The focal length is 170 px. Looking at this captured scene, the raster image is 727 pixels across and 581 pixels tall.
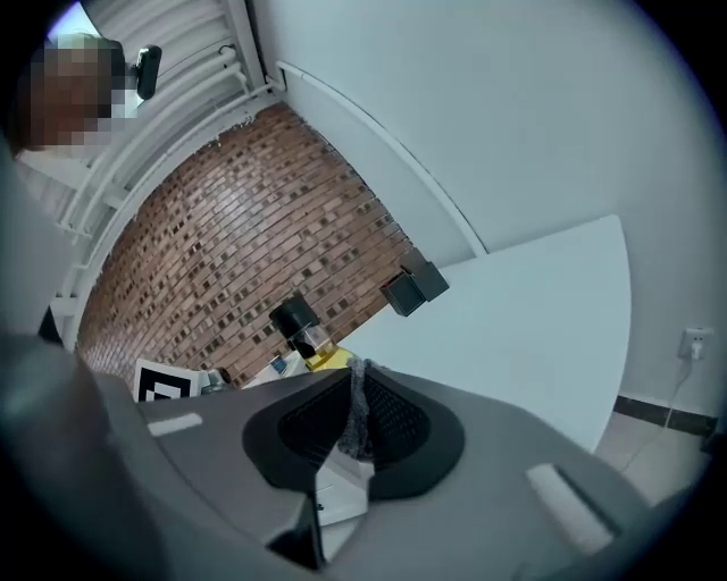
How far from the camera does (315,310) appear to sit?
2.724 feet

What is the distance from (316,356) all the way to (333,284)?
731mm

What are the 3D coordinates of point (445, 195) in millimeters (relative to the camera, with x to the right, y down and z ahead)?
(287, -304, 507)

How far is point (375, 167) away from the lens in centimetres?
72.0

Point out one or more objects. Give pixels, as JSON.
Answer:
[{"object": "thin grey cloth", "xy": [356, 428]}]

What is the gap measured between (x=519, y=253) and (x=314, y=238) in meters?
0.833

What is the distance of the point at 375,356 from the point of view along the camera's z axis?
0.414 m

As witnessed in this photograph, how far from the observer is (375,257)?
2.896ft

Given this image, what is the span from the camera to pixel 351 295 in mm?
858

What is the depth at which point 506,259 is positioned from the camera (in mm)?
365

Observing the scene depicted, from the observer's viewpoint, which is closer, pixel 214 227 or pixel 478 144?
pixel 478 144

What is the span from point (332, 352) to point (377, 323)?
52.0cm

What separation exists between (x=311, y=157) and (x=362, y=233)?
0.577m

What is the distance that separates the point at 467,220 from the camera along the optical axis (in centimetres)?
50.6

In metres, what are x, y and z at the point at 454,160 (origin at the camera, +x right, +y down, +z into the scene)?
(0.276, -0.368, 0.401)

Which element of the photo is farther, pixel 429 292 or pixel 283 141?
pixel 283 141

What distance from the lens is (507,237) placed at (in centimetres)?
41.0
